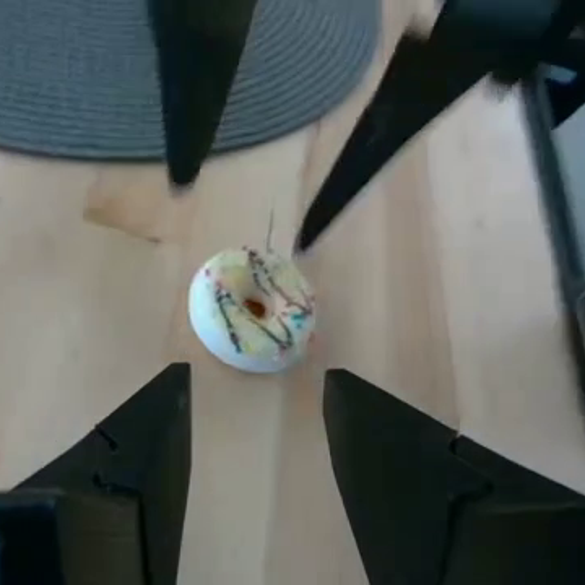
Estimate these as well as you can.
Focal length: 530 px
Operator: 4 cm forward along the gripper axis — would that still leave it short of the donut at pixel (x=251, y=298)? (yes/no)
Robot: Yes
